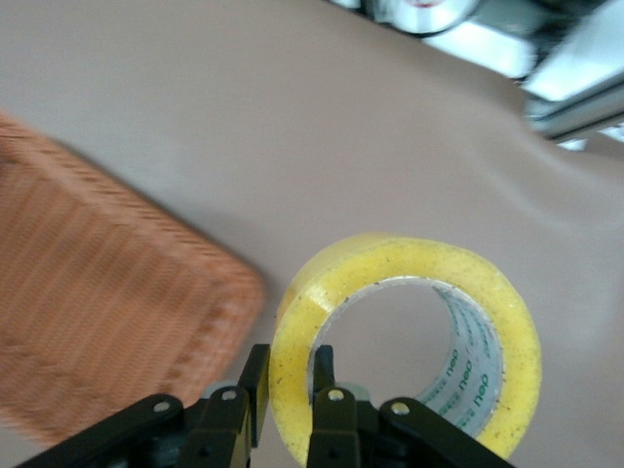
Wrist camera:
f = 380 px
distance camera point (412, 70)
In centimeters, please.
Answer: 46.8 centimeters
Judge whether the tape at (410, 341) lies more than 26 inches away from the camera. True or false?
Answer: False
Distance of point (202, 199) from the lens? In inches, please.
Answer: 17.1 inches
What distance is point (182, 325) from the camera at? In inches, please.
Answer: 16.8 inches
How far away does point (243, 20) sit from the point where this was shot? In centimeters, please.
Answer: 44.4 centimeters
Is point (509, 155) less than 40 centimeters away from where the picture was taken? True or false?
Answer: False
